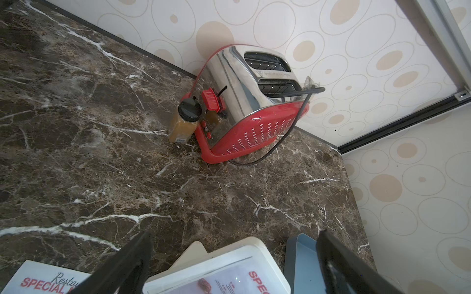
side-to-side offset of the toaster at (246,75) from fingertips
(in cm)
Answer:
For the toaster at (246,75): 2.3 cm right.
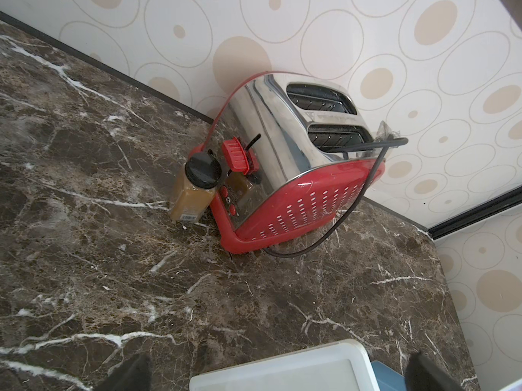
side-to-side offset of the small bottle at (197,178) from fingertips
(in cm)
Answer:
For the small bottle at (197,178): 9.4 cm left.
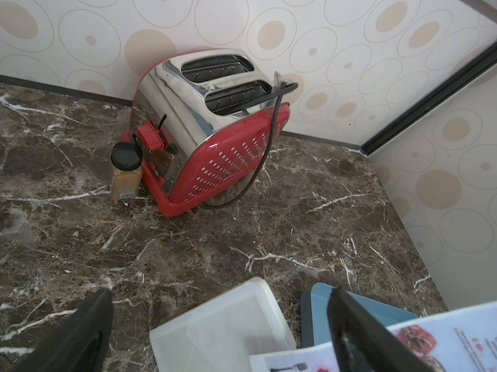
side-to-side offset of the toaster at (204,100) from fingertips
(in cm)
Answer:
For the toaster at (204,100): 2.0 cm left.
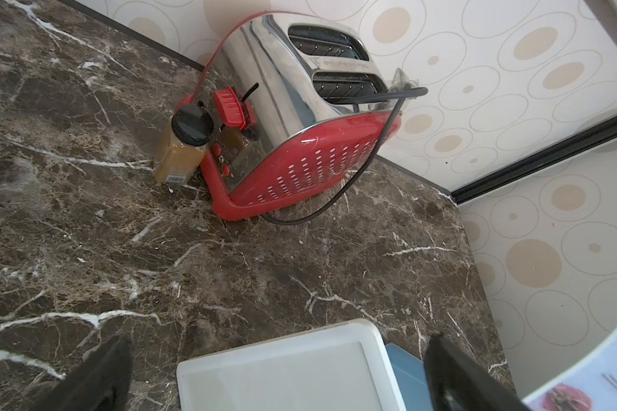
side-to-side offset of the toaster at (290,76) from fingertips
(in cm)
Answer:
For the toaster at (290,76): 1.4 cm right.
